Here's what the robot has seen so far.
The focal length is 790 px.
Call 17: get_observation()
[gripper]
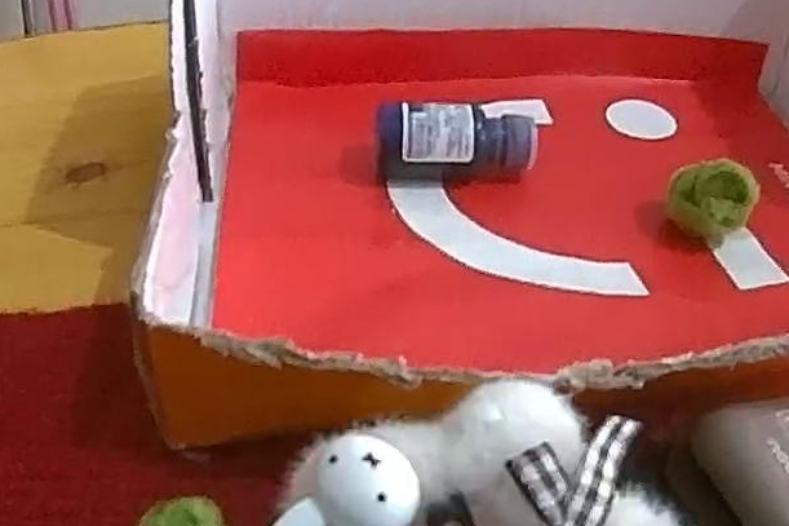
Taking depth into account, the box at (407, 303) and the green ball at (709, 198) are 11 centimetres apart.
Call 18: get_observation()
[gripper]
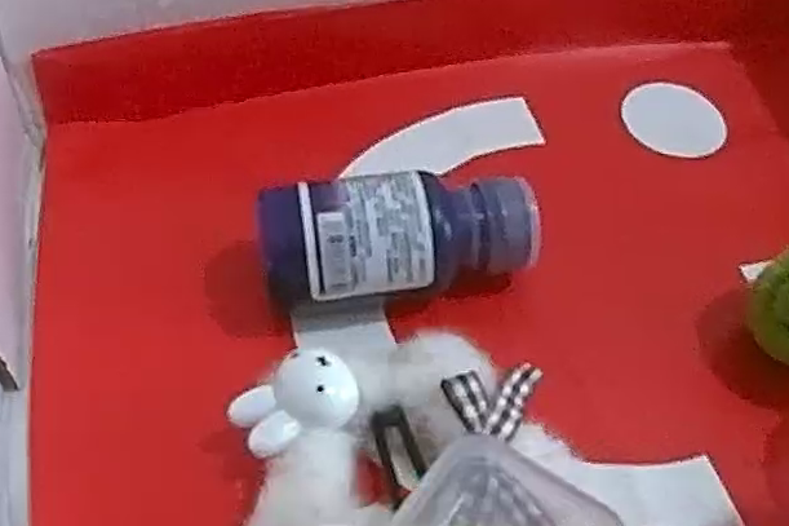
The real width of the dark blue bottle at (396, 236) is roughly 3 centimetres.
